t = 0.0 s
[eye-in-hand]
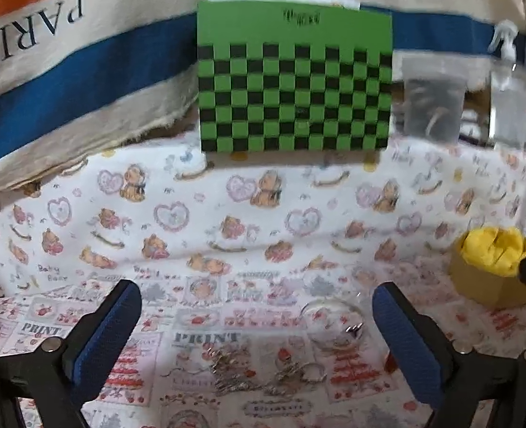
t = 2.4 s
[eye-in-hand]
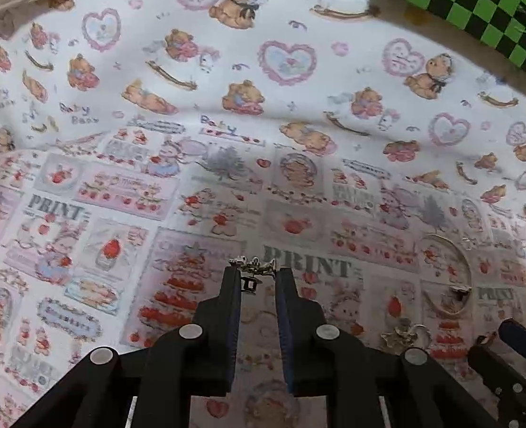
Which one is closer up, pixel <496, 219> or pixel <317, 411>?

Pixel <317, 411>, I think.

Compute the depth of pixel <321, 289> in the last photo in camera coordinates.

159 mm.

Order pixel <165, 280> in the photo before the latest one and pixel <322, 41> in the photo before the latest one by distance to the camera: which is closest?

Pixel <322, 41> in the photo before the latest one.

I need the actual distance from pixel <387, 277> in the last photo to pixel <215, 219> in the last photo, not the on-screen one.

roughly 115 mm

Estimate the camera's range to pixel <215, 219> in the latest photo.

Estimated at 176 mm.

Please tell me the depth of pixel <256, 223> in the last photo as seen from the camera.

The camera is 178 mm from pixel <256, 223> in the last photo.

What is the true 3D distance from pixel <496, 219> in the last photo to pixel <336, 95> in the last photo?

They're about 214 mm apart.

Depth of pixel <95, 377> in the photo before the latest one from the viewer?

It's roughly 65 mm from the lens.

